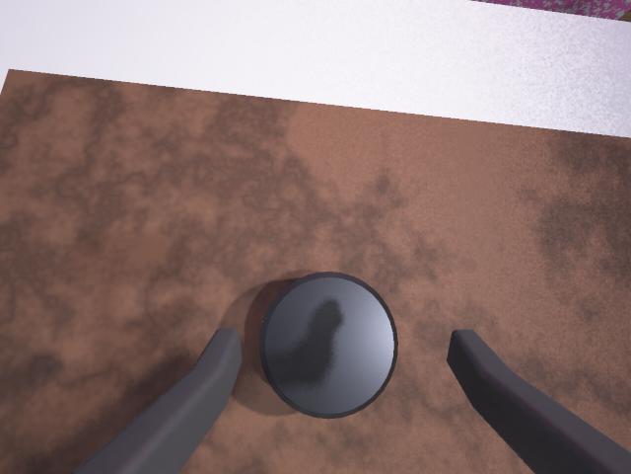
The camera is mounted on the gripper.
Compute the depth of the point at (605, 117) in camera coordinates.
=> 0.268 m.
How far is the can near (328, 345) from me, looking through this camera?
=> 0.178 m.
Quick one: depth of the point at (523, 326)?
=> 0.224 m.
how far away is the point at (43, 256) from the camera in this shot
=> 0.210 m.
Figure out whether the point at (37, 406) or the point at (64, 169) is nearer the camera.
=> The point at (37, 406).
